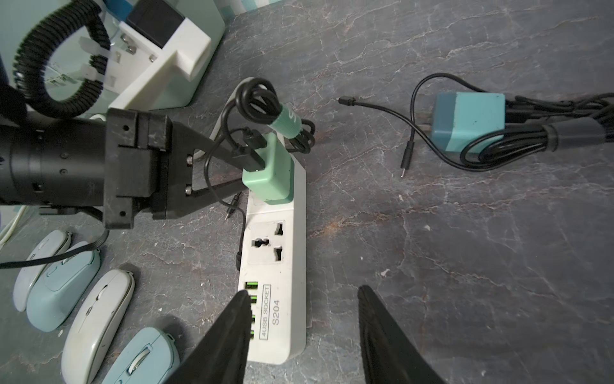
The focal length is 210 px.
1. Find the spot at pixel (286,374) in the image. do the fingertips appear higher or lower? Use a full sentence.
In the image, the fingertips appear higher than the spot at pixel (286,374).
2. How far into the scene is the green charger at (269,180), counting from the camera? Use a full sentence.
The camera sees the green charger at (269,180) at a depth of 15.7 centimetres.
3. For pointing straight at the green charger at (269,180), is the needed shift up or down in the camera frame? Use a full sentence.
In the camera picture, the vertical way to aim at the green charger at (269,180) is up.
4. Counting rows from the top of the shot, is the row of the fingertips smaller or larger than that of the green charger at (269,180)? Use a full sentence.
The row number is larger for the fingertips.
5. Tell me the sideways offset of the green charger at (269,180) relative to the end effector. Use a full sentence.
Laterally, the green charger at (269,180) lies away from the gripper tips by 2.5 centimetres left.
